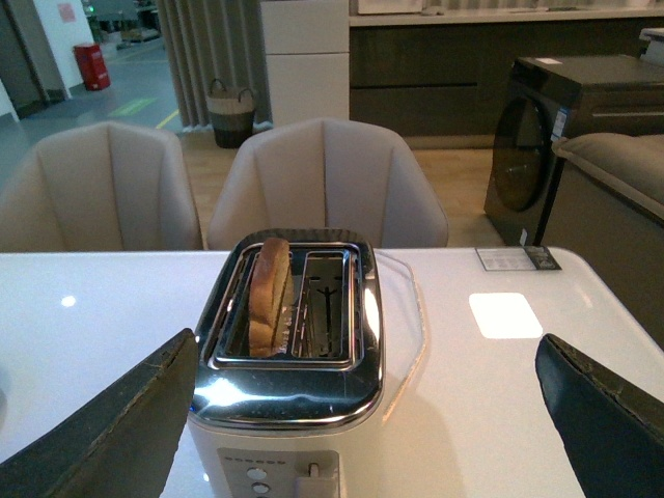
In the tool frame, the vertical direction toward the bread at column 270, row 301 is down.
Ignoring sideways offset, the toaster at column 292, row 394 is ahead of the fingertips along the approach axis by 5in.
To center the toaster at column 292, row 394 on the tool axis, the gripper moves 1in to the left and 6in down.
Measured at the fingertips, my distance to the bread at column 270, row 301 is 9in.
